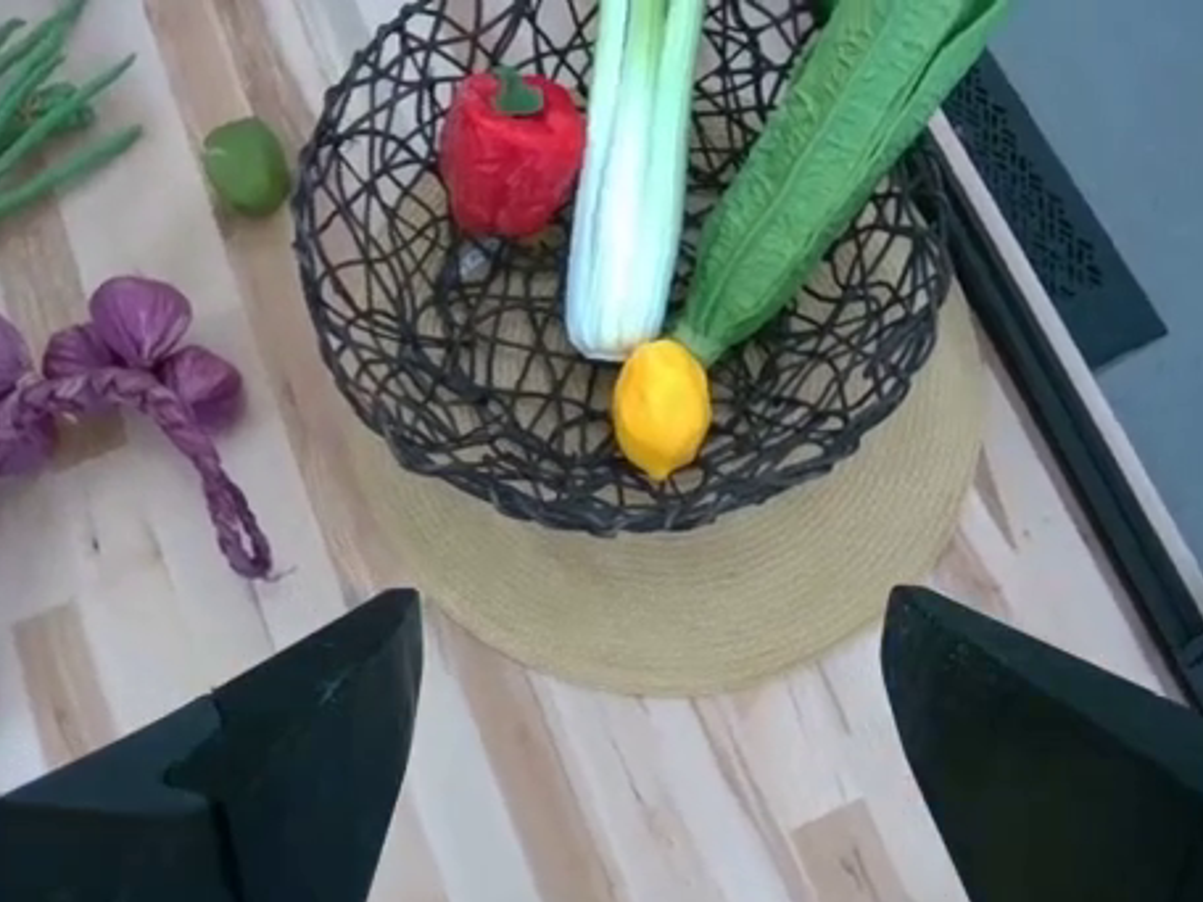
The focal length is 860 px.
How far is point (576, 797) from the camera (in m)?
0.449
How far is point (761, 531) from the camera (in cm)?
47.9
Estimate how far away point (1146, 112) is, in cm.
145.5
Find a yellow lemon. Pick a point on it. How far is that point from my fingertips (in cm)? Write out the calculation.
Where the fingertips would meet: pixel (653, 625), depth ≈ 10.9 cm
Yellow lemon: pixel (660, 396), depth ≈ 42.9 cm
Forward = object depth - fingertip depth = 42.9 - 10.9 = 32.0 cm
Right of the fingertips ≈ 3.5 cm
Down from the fingertips ≈ -6.0 cm
Distance = √(forward² + right² + down²) = √(32.0² + 3.5² + (-6.0)²) = 32.7 cm
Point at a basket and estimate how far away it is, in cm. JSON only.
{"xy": [468, 383], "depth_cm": 48.9}
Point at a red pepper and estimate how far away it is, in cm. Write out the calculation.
Pixel: (515, 135)
Edges: (495, 234), (526, 78)
Apparent size = √((526 - 495)² + (234 - 78)²) = 159 px
Actual size ≈ 7.9 cm
Distance = focal length × actual size / apparent size = 860 × 7.9 / 159 = 42.7 cm
